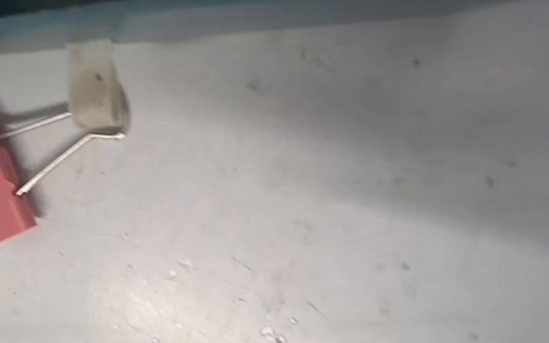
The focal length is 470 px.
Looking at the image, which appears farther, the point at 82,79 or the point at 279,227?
the point at 279,227

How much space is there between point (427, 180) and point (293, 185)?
35 millimetres

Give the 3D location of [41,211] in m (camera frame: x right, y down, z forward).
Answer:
(-0.093, 0.014, 0.174)

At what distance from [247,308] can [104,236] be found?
0.192ft

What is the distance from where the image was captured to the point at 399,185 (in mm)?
151

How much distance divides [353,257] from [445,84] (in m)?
0.050

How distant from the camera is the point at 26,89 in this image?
16.7 centimetres

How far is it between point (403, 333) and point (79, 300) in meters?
0.115

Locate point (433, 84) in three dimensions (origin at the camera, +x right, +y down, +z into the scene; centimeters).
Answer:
(3.8, -2.0, 14.6)

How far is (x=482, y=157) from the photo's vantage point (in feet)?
0.483

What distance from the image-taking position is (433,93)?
147 mm

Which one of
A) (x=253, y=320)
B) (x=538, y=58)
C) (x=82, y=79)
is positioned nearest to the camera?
(x=82, y=79)

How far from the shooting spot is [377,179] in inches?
5.98

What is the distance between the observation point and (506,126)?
145 millimetres

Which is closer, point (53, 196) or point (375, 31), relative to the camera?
point (375, 31)

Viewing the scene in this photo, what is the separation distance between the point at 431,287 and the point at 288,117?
0.061 m

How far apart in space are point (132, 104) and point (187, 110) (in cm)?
2.0

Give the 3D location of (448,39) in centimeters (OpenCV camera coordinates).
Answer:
(4.0, -3.0, 14.4)

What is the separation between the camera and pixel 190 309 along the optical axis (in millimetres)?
168

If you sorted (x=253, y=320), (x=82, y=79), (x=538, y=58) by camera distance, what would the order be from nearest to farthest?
(x=82, y=79) → (x=538, y=58) → (x=253, y=320)

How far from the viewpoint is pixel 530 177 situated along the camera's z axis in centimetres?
14.6

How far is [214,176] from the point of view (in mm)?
159

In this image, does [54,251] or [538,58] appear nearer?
[538,58]
